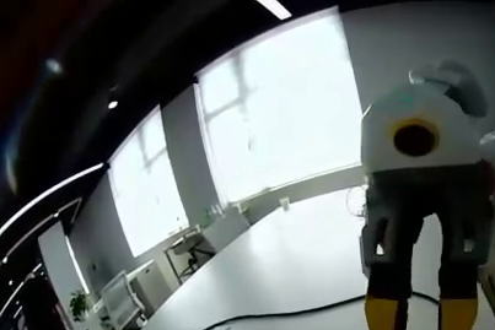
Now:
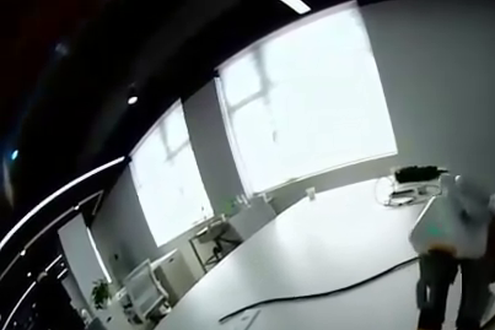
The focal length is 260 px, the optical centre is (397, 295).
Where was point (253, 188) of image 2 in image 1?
[228, 198]
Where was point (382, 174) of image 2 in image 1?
[356, 184]
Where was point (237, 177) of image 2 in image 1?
[212, 186]
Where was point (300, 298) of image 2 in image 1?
[269, 316]
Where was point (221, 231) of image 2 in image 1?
[196, 242]
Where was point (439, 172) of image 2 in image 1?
hidden
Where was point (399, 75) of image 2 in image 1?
[376, 83]
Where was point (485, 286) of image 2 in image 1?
moved
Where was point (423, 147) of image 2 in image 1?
hidden
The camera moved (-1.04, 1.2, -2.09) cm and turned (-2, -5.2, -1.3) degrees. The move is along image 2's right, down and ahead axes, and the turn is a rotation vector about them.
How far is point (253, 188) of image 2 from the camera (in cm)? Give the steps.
In image 1: (228, 198)
Lens distortion: too large to triangulate
Depth by eye ≈ 248.6 cm
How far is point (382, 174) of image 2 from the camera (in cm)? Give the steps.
In image 1: (356, 184)
Lens distortion: too large to triangulate
Depth by eye ≈ 218.9 cm
